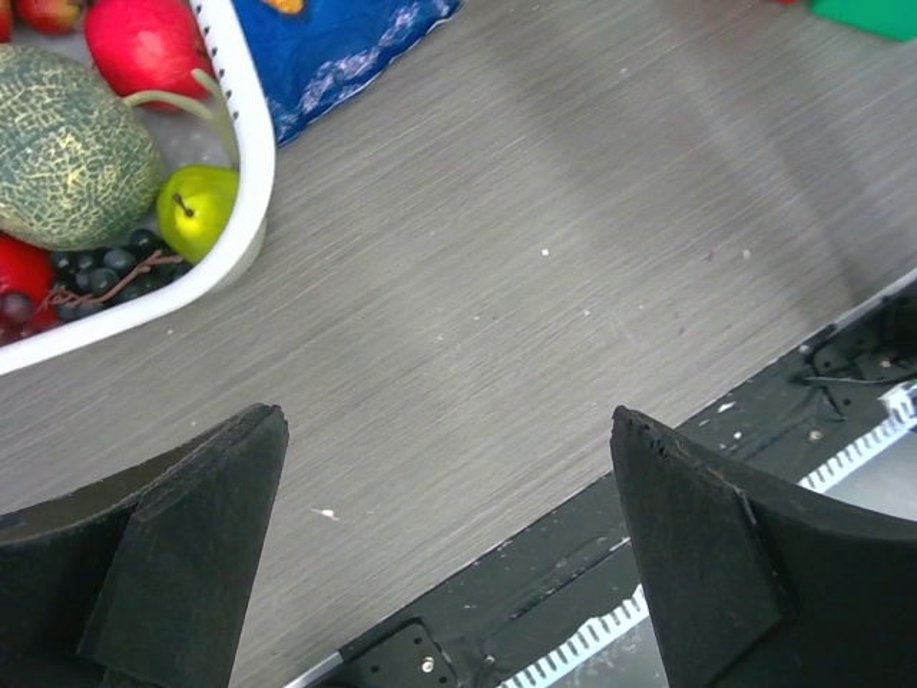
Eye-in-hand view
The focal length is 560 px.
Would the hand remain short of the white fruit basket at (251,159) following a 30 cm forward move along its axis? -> nope
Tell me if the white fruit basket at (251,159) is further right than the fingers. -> nope
